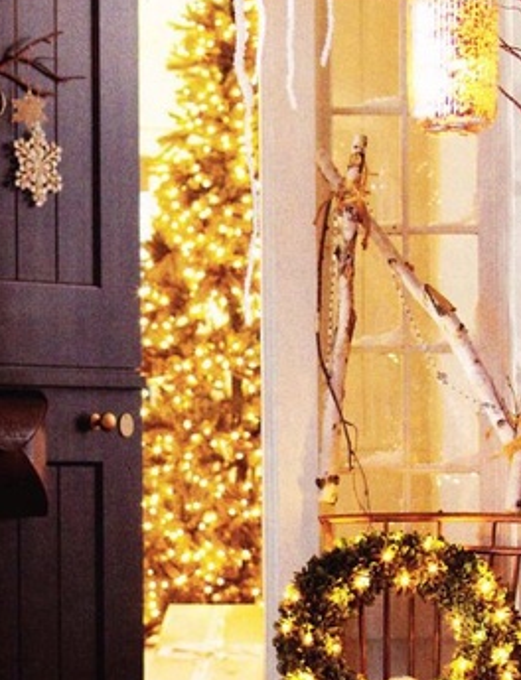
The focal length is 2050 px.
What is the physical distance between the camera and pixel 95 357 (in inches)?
219

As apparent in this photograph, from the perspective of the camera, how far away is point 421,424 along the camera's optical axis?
5.22 metres

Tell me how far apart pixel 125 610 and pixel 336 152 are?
1.39 metres

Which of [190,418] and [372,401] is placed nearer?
[372,401]

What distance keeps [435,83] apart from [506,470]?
171 centimetres

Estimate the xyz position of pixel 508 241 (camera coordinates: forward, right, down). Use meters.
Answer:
(5.19, 0.62, -0.25)

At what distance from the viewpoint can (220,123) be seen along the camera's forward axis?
337 inches

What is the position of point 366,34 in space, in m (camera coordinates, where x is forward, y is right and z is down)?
(5.28, 0.27, -0.79)

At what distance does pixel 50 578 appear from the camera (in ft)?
18.0

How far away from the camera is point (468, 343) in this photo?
16.4 feet

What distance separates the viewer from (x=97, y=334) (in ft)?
18.3

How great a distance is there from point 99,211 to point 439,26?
2.13 meters

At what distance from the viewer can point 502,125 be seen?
5.21m

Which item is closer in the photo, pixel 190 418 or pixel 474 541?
pixel 474 541

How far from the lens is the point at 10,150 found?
5459mm

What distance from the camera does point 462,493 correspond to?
5205 millimetres

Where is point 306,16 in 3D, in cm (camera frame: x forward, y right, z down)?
(514, 12, -81)

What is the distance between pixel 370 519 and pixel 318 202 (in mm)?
883

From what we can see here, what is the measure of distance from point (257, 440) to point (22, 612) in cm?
318

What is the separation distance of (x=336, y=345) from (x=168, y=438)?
3.54 m

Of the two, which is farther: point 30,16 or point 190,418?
point 190,418
